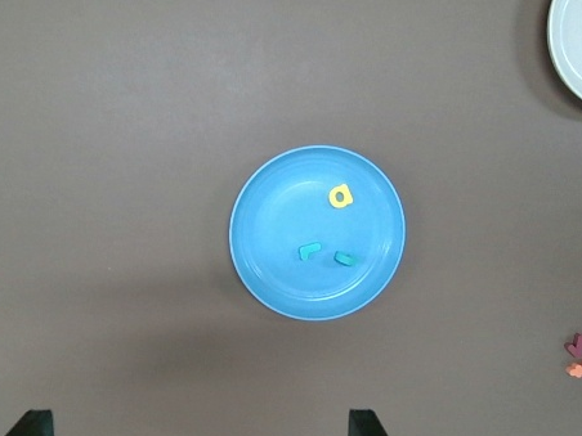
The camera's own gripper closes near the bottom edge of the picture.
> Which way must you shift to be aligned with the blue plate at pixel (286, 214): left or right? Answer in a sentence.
Relative to the end effector, the blue plate falls on the right.
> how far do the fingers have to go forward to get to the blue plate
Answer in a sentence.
In the gripper's forward direction, the gap from the tips to the blue plate measures 0.408 m.
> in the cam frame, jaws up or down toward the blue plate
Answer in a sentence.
Going by the hand-eye camera, the hand must shift toward the blue plate up.
